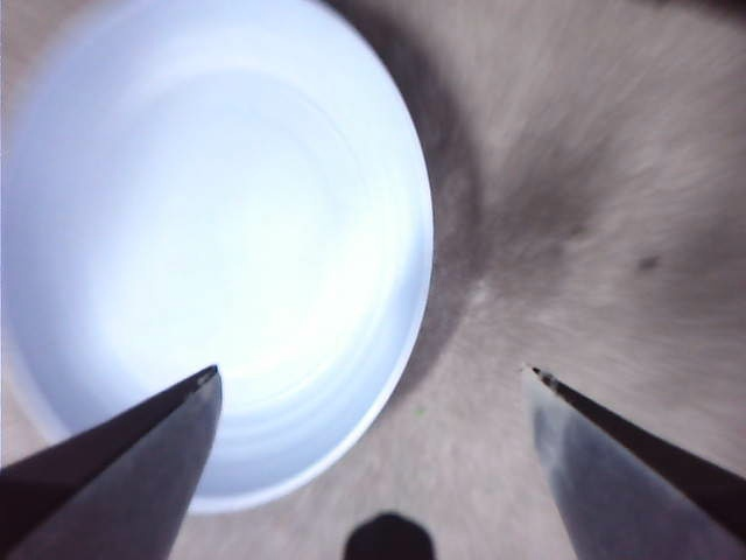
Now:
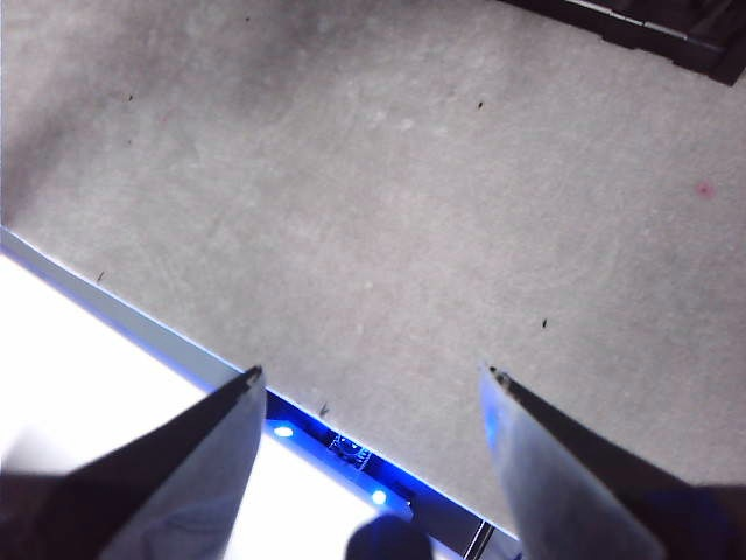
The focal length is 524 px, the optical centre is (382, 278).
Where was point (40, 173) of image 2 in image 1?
out of view
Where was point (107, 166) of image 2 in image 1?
out of view
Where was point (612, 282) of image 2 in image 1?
out of view
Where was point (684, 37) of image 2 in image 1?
out of view
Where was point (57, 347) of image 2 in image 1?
out of view
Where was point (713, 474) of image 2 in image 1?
out of view
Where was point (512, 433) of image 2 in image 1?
on the gripper
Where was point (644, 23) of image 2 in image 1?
out of view
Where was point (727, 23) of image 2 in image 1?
out of view
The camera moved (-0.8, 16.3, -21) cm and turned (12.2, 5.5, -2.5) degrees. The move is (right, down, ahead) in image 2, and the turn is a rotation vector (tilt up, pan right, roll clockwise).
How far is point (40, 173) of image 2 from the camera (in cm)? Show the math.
In image 1: out of view, so can't triangulate
Depth ≈ 46.5 cm
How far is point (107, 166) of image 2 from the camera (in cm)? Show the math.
In image 1: out of view, so can't triangulate
Depth ≈ 44.9 cm
